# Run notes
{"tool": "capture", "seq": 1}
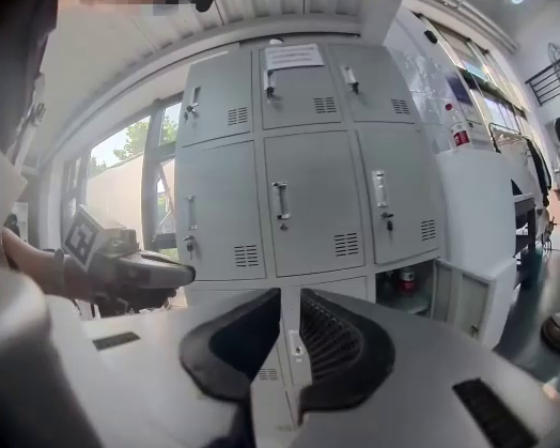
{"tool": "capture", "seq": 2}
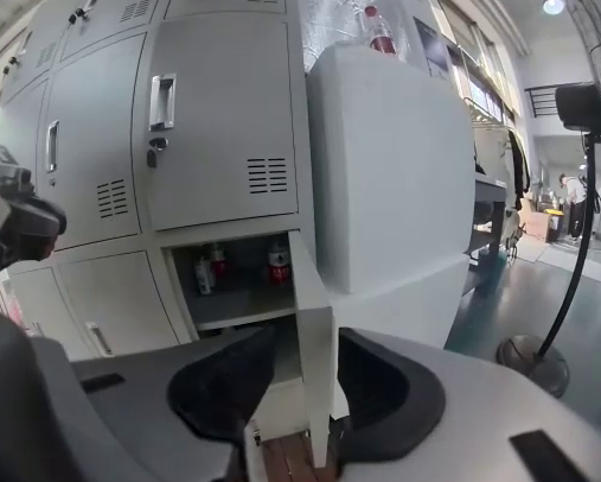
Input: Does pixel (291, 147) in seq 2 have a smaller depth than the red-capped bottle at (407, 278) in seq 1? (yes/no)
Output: Yes
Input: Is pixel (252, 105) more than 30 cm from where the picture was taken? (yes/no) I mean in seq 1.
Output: Yes
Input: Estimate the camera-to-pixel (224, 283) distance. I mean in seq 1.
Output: 47.9 cm
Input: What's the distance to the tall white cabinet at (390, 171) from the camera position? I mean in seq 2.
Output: 30.8 cm
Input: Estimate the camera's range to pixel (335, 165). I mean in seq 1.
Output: 44.2 cm
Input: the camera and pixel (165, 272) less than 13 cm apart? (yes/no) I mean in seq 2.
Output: No
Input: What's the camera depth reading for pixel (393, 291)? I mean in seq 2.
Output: 35.6 cm
